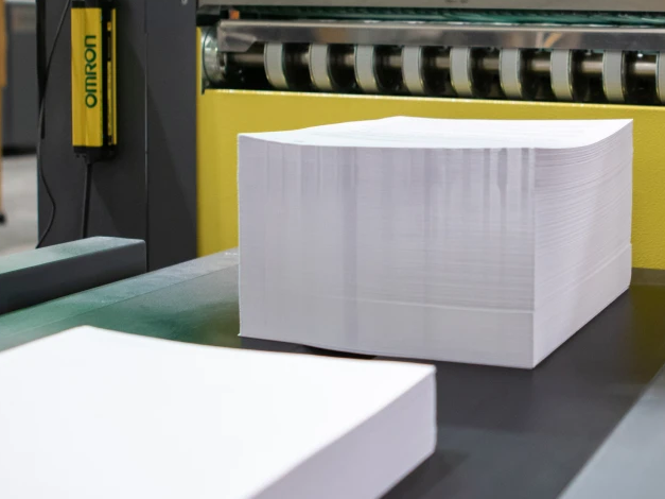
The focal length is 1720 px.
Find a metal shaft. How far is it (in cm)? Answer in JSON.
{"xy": [458, 73], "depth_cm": 166.3}
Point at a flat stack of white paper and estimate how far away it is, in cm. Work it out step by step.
Pixel: (436, 235)
Endpoints: (242, 244), (630, 225)
Size in the image = √((630 - 242)² + (244 - 225)²) = 388 px
True size ≈ 28.7 cm
Distance from the camera = focal length × true size / size in the image = 1720 × 28.7 / 388 = 127.2 cm
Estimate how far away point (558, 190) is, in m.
1.266
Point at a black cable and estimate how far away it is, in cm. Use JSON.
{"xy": [42, 106], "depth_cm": 183.0}
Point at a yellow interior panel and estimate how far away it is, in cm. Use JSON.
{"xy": [664, 166], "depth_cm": 157.4}
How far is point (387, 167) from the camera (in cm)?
126.2
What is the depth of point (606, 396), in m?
1.199
